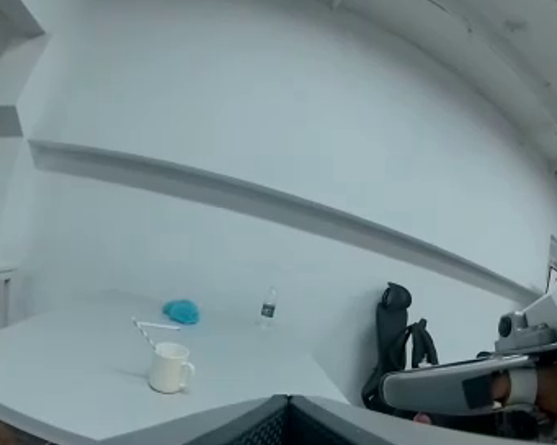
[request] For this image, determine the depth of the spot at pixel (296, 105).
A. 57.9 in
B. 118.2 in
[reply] A
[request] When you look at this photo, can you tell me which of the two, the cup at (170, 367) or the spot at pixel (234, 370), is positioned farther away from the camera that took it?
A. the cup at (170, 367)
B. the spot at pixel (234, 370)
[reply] B
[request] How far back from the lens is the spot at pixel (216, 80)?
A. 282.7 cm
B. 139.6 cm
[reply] B
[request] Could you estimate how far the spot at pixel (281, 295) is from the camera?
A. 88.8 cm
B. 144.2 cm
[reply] B
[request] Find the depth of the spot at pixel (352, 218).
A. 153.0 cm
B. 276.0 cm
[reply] A
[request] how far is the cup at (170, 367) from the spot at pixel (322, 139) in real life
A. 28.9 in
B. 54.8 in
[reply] B
